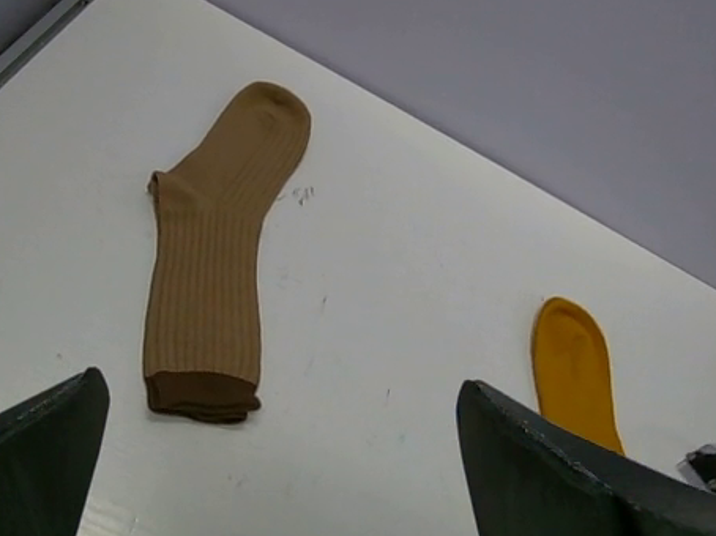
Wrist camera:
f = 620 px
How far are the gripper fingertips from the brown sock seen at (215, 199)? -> 0.350 m.
